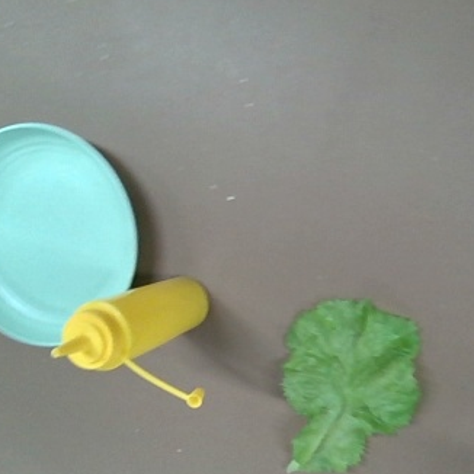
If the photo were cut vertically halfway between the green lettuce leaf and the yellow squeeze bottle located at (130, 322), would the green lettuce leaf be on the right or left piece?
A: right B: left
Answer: A
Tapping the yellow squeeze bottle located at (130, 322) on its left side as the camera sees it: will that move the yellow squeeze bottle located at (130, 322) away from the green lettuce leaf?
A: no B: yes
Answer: A
